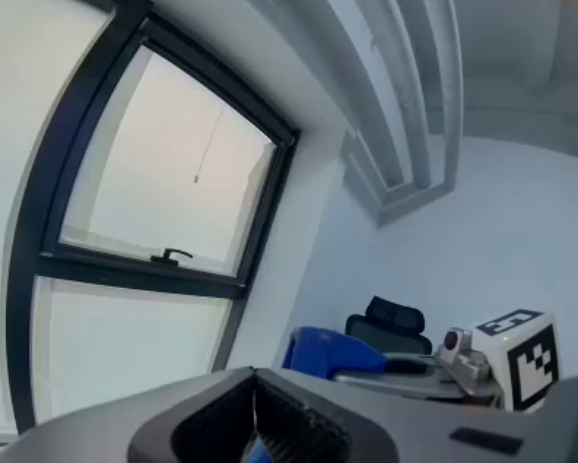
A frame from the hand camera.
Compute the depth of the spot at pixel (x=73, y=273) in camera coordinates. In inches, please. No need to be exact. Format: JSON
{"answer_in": 18}

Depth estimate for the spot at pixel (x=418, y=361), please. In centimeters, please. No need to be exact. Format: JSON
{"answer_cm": 18}

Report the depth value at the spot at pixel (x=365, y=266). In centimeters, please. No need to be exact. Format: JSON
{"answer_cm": 181}

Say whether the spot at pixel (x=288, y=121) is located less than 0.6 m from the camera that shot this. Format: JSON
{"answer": false}

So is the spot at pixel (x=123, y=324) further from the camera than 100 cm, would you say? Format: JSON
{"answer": false}

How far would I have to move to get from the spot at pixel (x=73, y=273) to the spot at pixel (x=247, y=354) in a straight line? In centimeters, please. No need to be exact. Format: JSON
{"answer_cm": 81}

